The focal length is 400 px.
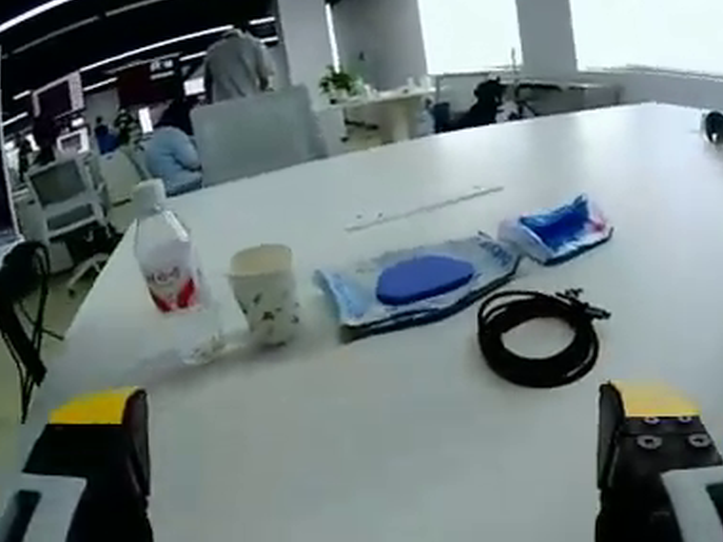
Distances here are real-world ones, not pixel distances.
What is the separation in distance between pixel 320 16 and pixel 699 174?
5.841 metres

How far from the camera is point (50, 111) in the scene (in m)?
2.423

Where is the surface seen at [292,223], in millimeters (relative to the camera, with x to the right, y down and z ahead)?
(-121, -82, 691)

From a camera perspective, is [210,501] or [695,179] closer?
[210,501]

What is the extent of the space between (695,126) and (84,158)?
3.651 meters

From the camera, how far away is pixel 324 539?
19.9 centimetres

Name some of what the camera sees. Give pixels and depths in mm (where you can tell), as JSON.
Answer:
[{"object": "water bottle", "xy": [166, 272]}, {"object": "blue tissue pack", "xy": [560, 227], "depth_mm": 463}, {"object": "paper cup", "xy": [263, 293], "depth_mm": 351}, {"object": "black cable coil", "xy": [535, 331]}, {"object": "white table", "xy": [341, 487], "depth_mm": 233}]

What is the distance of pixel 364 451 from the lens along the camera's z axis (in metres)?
0.258

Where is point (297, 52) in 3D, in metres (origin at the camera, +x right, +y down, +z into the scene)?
(-0.935, -3.152, 5.175)

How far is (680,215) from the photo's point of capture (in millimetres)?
459

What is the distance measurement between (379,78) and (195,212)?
520.5cm

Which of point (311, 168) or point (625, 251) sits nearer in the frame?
point (625, 251)

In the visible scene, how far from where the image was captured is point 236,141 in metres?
1.294

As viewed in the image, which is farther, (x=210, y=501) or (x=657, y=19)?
(x=657, y=19)

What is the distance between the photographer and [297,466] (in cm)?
25.2

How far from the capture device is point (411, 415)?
28.1cm

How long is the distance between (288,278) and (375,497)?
0.205 metres

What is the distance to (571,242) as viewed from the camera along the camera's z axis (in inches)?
17.47
